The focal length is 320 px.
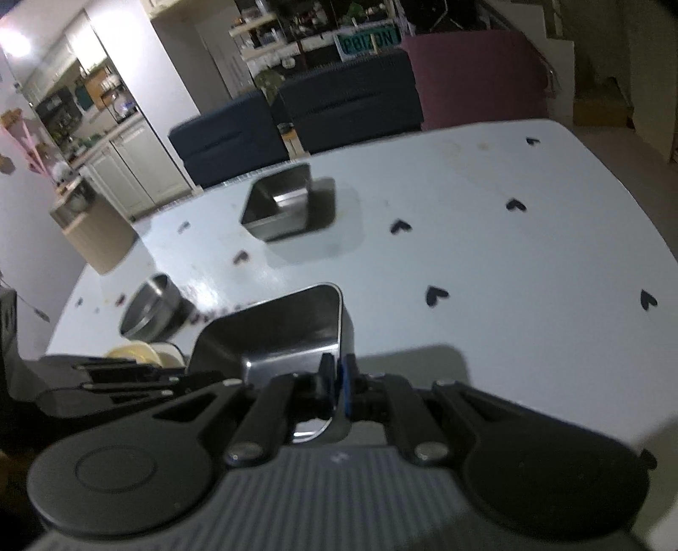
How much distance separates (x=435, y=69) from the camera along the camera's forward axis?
52.11 inches

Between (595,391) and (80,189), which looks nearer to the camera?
(595,391)

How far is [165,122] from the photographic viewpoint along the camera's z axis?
5.789 ft

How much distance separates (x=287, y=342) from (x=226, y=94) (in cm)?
249.4

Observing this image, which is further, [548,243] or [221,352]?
[548,243]

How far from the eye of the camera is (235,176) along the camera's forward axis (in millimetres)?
977

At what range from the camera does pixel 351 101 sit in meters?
0.77

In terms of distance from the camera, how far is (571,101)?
146.8 cm

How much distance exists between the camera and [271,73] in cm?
164.0

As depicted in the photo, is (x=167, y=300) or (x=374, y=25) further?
(x=374, y=25)

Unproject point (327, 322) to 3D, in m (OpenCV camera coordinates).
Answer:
(-0.009, 0.021, 0.201)

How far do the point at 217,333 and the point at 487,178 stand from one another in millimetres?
386

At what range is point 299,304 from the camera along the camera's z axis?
198 millimetres

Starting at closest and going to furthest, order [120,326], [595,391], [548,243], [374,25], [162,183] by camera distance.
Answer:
[595,391] → [548,243] → [120,326] → [374,25] → [162,183]

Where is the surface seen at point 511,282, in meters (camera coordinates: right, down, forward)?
(0.170, -0.007, 0.283)

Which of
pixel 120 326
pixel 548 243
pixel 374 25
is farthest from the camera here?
pixel 374 25

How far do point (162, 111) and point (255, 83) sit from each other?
0.70m

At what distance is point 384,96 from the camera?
0.75m

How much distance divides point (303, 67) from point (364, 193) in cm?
171.5

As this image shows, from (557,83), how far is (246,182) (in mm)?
2175

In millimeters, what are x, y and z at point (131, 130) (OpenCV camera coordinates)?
(-1625, -1228, 1814)

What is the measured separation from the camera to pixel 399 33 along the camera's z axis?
134.3 centimetres

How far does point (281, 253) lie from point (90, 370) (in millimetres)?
288
